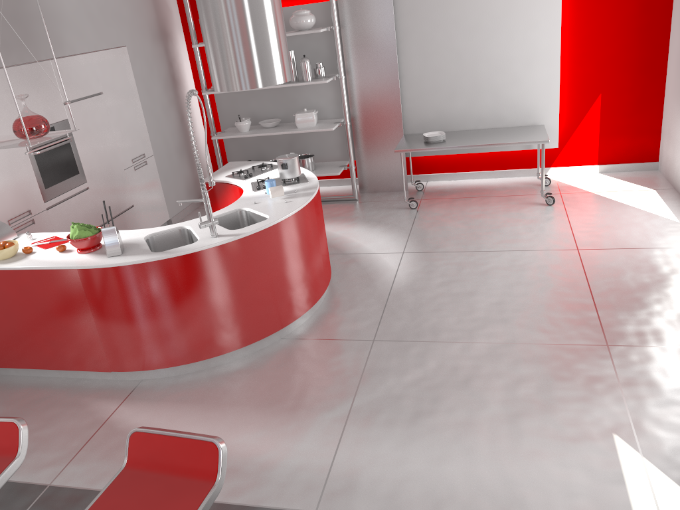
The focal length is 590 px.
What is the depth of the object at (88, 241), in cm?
389.3
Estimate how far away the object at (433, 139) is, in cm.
637.6
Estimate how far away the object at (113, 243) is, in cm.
376.0
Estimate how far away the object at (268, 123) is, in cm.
697.7
